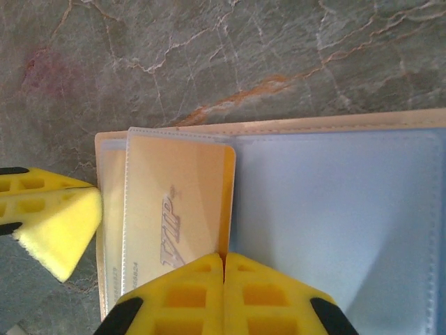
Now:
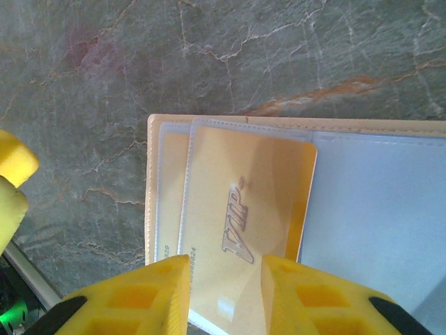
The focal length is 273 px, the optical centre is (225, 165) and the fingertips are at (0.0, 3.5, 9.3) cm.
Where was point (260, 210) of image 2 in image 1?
[191, 219]
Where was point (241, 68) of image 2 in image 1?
[167, 78]
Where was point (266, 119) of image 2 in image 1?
[195, 128]
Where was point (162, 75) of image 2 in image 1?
[96, 93]
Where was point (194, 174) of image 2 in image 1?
[131, 188]
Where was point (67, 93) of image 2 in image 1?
[11, 120]
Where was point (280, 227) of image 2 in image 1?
[209, 236]
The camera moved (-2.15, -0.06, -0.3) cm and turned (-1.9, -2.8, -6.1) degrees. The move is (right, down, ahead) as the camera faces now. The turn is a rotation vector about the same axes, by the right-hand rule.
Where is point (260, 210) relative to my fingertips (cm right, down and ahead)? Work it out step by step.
Same point in image 1: (191, 219)
Lens distortion: small
Corrected for the turn = (191, 219) rotated by (1.9, 2.8, 6.1) degrees = (200, 206)
Parallax in x = 200 − 260 = -60 px
Pixels from centre = 200 − 225 = -25 px
Depth = (focal length × move right − pixels from centre × move ahead) ÷ parallax = (273 × (-2.15) − (-25) × (-0.3)) ÷ (-60) = (-586.95 − 7.5) ÷ (-60) = -594.45 ÷ (-60) = 9.9 cm
Right of the camera = (x − centre x) × depth ÷ focal length = (260 − 225) × 9.9 ÷ 273 = 1.3 cm
Down from the camera = (y − centre y) × depth ÷ focal length = (210 − 165) × 9.9 ÷ 273 = 1.6 cm
From the fingertips = (right, down, depth) − fingertips = (1.3, 1.6, 9.9) − (0.0, 3.5, 9.3) = (1.3, -1.9, 0.6) cm
Would the fingertips close on that exact spot? maybe
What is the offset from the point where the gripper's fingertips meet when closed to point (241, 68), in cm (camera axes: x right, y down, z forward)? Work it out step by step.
Same point in image 1: (167, 78)
Lens distortion: small
Corrected for the turn = (167, 78) rotated by (1.9, 2.8, 6.1) degrees = (190, 64)
Parallax in x = 190 − 241 = -51 px
Pixels from centre = 190 − 225 = -35 px
Depth = (focal length × move right − pixels from centre × move ahead) ÷ parallax = (273 × (-2.15) − (-35) × (-0.3)) ÷ (-51) = (-586.95 − 10.5) ÷ (-51) = -597.45 ÷ (-51) = 11.7 cm
Right of the camera = (x − centre x) × depth ÷ focal length = (241 − 225) × 11.7 ÷ 273 = 0.7 cm
Down from the camera = (y − centre y) × depth ÷ focal length = (68 − 165) × 11.7 ÷ 273 = -4.2 cm
From the fingertips = (right, down, depth) − fingertips = (0.7, -4.2, 11.7) − (0.0, 3.5, 9.3) = (0.7, -7.7, 2.4) cm
Would the fingertips close on that exact spot? no
